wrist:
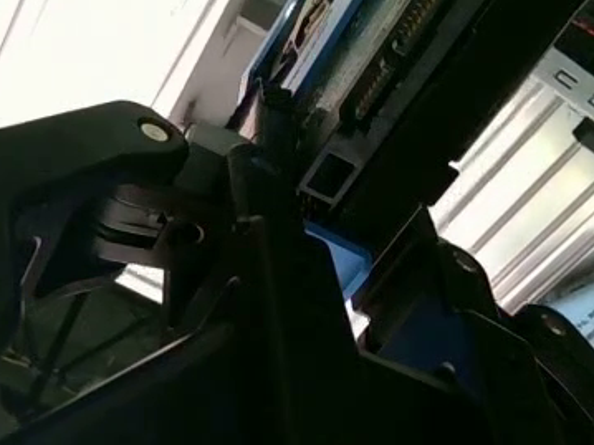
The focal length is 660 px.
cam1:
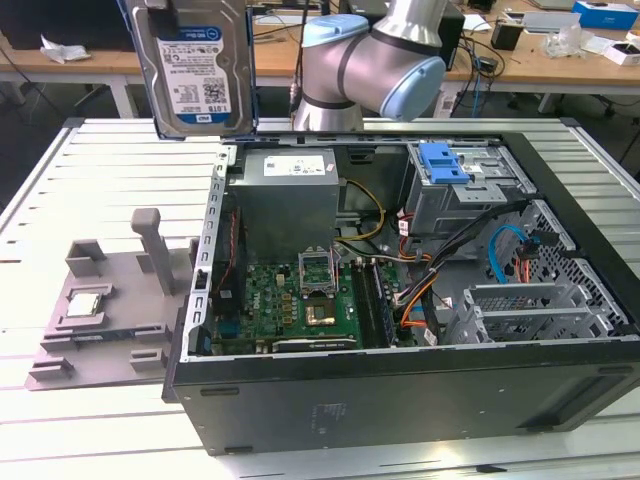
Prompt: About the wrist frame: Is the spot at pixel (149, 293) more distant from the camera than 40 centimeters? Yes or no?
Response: yes

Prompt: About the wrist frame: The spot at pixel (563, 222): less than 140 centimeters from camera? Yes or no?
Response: yes

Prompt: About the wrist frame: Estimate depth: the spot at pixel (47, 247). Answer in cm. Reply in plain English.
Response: Along the camera's viewing axis, the spot at pixel (47, 247) is 9.3 centimeters out.

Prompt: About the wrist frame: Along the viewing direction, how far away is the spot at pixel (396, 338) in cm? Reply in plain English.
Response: Measured from the camera, the spot at pixel (396, 338) is 12.1 centimeters away.

